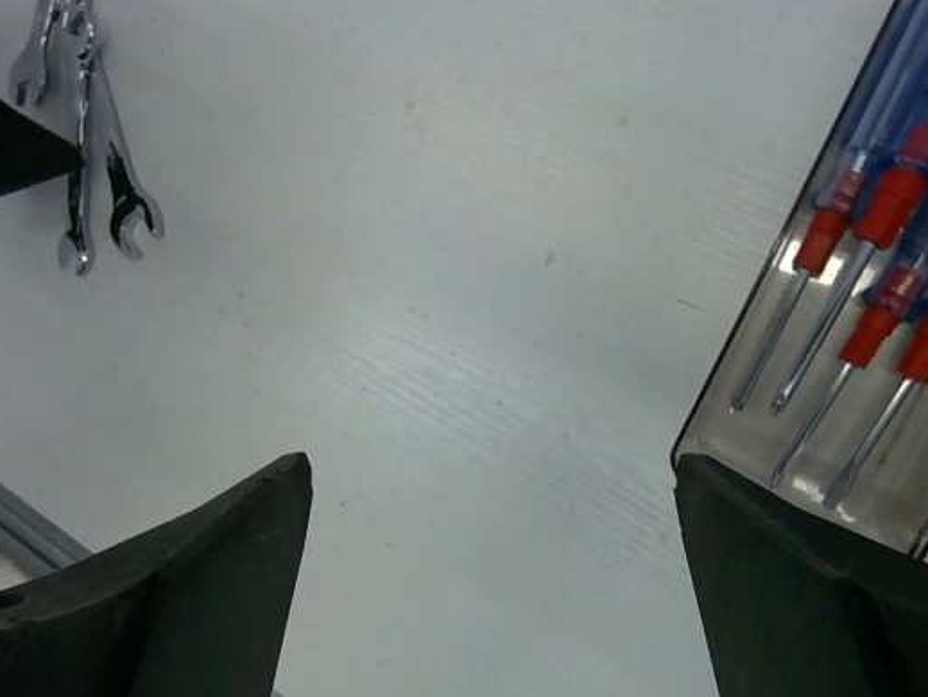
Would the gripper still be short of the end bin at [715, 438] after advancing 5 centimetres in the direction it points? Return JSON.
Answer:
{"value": true}
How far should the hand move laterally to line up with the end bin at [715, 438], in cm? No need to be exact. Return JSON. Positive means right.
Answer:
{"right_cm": 9}
